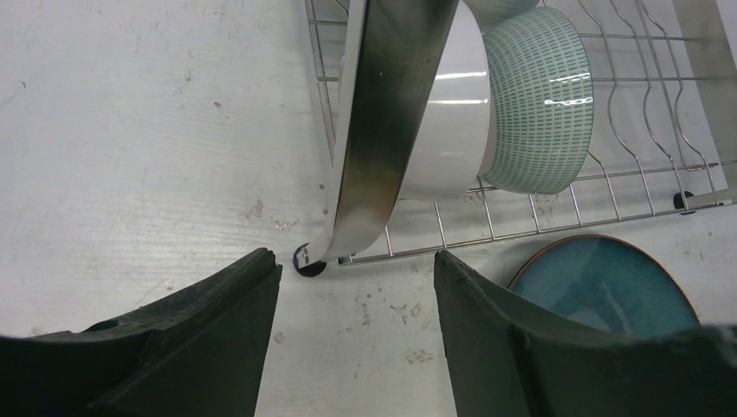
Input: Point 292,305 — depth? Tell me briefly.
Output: It's roughly 25.6 centimetres from the lens.
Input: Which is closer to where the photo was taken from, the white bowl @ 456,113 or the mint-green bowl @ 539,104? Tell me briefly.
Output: The white bowl, by the look of it.
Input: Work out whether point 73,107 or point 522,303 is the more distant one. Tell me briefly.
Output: Point 73,107 is more distant.
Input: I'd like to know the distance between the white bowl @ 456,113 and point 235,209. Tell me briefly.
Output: Somewhere around 16.5 centimetres.
